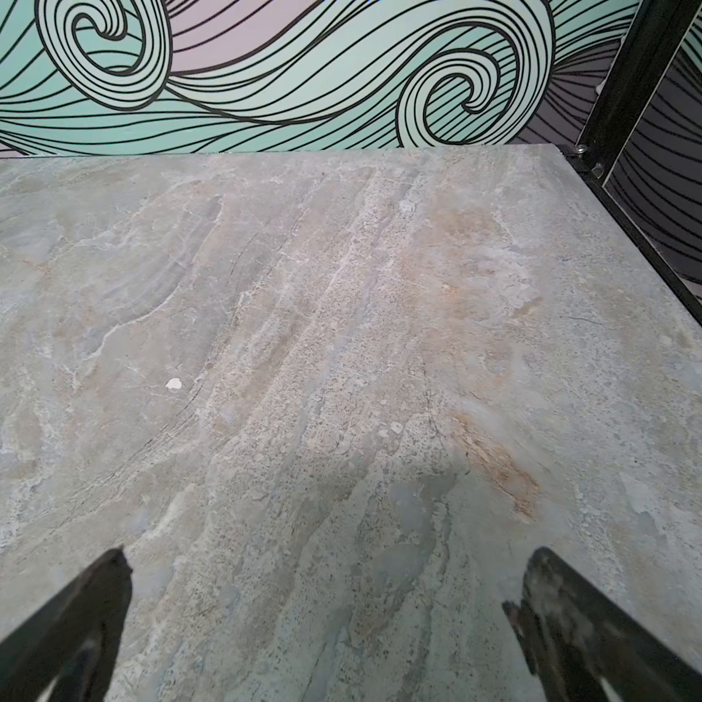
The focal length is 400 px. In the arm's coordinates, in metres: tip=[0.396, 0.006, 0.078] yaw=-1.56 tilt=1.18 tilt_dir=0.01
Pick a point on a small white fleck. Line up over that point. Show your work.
Small white fleck: at (172, 384)
Where the gripper would land: (317, 622)
Error right in the image: about -0.082 m
Error up in the image: about 0.106 m
Image right, in the arm's axes = (cos(yaw), sin(yaw)) = (cos(-1.56), sin(-1.56)) = (0.011, -1.000)
Image up, in the arm's axes = (-sin(yaw), cos(yaw)) = (1.000, 0.011)
Move = error right * image right + error up * image up = -0.082 * (0.011, -1.000) + 0.106 * (1.000, 0.011) = (0.105, 0.083) m
Goal = tip + move = (0.396, 0.006) + (0.105, 0.083) = (0.501, 0.089) m
Distance to move = sqrt(0.105^2 + 0.083^2) = 0.134 m
Lined up already (within 0.02 m)? 0.134 >= 0.02, so no
